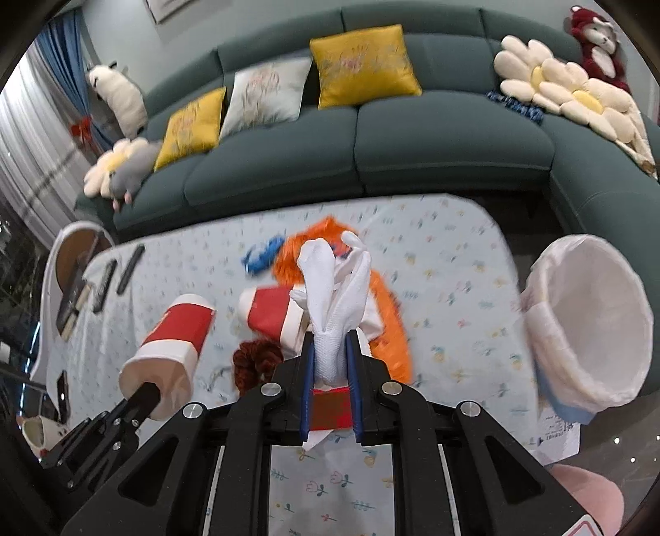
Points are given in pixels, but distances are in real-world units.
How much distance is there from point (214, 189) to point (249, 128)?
33.1 centimetres

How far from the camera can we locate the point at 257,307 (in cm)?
30.8

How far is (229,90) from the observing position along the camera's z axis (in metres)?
1.020

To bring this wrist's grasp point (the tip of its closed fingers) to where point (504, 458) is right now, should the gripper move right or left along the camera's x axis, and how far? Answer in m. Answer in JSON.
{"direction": "right", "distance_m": 0.047}

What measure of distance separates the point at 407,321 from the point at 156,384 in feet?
0.856

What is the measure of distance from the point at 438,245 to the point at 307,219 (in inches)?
8.87

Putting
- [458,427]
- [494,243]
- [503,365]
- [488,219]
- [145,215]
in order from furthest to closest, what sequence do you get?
[145,215] → [488,219] → [494,243] → [503,365] → [458,427]

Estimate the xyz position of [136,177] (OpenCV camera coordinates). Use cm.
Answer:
(-102.4, -52.4, 97.8)

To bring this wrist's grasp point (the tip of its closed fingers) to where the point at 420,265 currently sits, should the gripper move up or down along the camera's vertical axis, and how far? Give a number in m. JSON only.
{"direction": "up", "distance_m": 0.053}

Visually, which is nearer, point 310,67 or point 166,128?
point 310,67

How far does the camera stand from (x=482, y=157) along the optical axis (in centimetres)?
61.6

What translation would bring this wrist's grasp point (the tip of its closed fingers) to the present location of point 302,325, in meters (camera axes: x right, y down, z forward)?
(-0.035, 0.020, 0.166)

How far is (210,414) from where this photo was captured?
0.067 m

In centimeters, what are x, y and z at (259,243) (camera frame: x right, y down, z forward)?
(-12.7, -6.0, 43.8)

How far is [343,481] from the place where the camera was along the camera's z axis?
201 mm

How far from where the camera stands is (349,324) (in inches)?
4.89

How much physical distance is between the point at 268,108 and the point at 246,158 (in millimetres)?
275

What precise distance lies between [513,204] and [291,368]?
1.199 meters

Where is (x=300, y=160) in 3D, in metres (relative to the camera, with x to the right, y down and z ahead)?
(-0.102, -0.375, 0.758)

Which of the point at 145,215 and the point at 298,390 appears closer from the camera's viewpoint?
the point at 298,390

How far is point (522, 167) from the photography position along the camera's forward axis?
592 millimetres

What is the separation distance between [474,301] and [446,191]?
2.147ft

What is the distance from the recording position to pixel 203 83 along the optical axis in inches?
40.73

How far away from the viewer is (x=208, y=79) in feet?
3.353

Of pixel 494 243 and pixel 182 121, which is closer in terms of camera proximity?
pixel 494 243

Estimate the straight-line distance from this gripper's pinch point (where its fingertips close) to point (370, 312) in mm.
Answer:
133

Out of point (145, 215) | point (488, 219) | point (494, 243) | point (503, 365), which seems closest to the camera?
point (503, 365)
